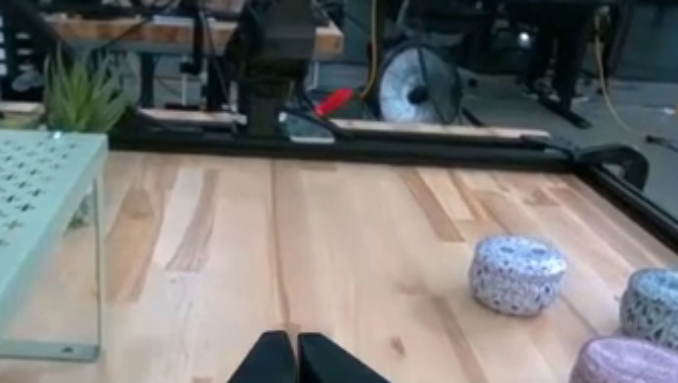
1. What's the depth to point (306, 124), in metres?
0.804
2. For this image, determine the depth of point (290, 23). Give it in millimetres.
691
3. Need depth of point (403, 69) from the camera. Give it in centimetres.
353.7
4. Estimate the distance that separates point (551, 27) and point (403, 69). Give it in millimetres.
1718
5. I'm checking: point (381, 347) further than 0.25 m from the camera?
yes
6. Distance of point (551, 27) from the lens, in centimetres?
478.7
